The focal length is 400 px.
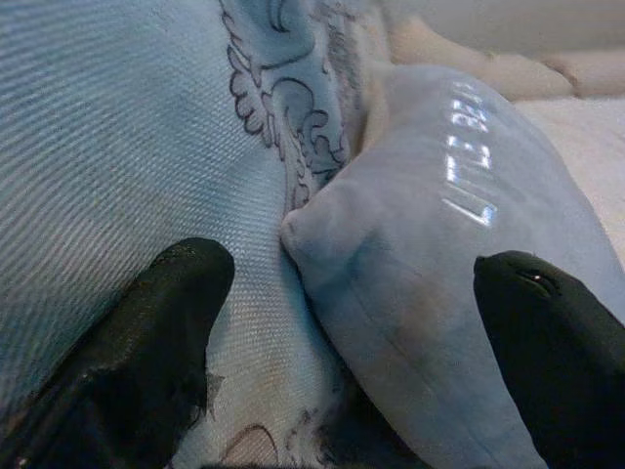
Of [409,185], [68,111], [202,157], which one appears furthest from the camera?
[409,185]

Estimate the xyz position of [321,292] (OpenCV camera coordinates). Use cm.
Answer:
(0.2, 2.4, 17.0)

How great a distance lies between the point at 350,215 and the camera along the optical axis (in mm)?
158

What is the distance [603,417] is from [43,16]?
114 mm

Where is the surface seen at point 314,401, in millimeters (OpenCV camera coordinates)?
(0, 69, 169)

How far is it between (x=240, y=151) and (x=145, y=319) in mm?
72

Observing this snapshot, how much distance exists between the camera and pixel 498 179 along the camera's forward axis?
0.624 ft

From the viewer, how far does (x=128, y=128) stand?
0.085 meters

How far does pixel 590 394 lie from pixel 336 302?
0.111 m

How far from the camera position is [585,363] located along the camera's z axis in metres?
0.065

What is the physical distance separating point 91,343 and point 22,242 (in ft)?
0.069

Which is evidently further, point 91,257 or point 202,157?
point 202,157

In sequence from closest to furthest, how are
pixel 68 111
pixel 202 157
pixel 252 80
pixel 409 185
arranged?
pixel 68 111, pixel 202 157, pixel 252 80, pixel 409 185

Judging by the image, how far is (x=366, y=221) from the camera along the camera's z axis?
157 millimetres

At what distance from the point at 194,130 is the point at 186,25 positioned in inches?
1.03

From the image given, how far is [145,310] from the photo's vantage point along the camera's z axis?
0.069 m

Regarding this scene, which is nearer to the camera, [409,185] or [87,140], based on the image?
[87,140]

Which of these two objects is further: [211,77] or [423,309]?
[423,309]

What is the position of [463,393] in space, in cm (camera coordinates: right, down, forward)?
(5.5, 5.9, 14.9)

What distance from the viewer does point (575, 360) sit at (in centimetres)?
6.7

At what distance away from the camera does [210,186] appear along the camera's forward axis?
0.113m

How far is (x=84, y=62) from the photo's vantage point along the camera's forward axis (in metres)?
0.075

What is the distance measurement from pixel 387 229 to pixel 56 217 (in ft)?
0.369
